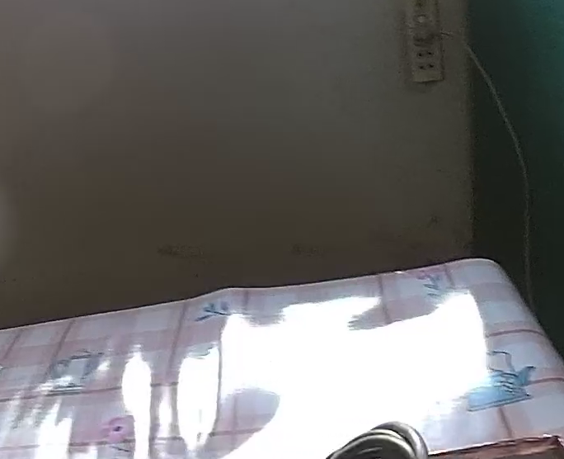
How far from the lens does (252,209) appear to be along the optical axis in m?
1.220

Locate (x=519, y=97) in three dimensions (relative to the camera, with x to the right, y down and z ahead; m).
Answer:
(0.365, -0.219, 0.916)

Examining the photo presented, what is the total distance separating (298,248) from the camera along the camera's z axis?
1.257 m

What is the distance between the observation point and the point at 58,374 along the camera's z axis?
1.807 feet

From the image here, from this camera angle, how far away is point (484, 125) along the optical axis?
109.3cm

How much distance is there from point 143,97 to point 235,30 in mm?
204

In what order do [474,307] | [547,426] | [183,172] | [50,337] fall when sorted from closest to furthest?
[547,426], [474,307], [50,337], [183,172]

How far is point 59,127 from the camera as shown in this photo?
44.33 inches

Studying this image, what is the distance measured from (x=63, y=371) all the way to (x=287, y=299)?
0.231m

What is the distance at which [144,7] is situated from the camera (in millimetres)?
1066

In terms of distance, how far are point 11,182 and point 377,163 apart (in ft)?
2.407

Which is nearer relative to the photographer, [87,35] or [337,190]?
[87,35]

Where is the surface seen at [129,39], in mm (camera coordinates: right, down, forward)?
(-294, -353, 1083)

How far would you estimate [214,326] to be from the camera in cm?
57.6

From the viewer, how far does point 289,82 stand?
1.134 m

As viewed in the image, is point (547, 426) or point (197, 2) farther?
point (197, 2)

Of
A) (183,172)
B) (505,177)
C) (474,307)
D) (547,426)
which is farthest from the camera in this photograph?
(183,172)

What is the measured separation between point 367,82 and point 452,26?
19.3cm

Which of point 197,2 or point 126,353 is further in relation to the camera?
point 197,2

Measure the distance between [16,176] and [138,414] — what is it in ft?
2.730

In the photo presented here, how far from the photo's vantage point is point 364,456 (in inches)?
5.65

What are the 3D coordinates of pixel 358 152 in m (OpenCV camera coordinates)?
(0.145, -0.151, 1.193)

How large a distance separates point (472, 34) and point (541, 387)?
2.733 ft
